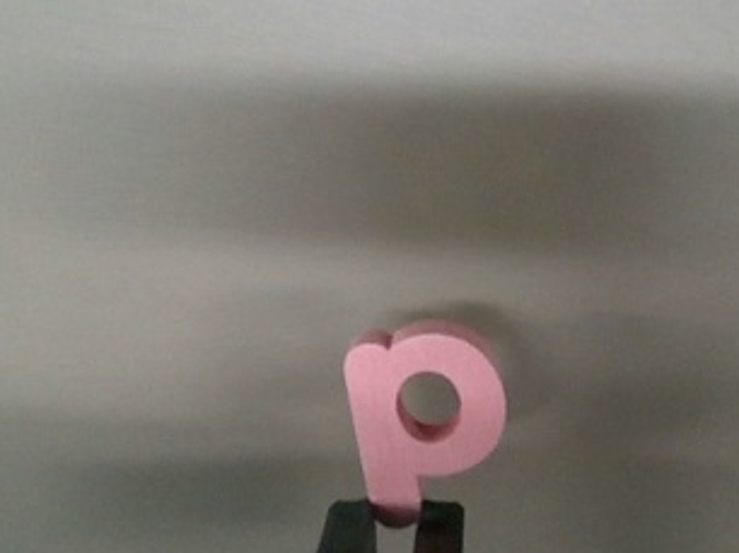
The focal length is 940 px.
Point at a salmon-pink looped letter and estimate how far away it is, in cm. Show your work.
Position in the image: (404, 452)
Opposite edges: (356, 435), (505, 407)
Apparent span = √((505 - 356)² + (435 - 407)²) = 152 px
True span ≈ 2.7 cm
Distance = focal length · true span / apparent span = 940 · 2.7 / 152 = 16.7 cm
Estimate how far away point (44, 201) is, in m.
0.176
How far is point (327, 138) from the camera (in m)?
0.173
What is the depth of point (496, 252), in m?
0.177
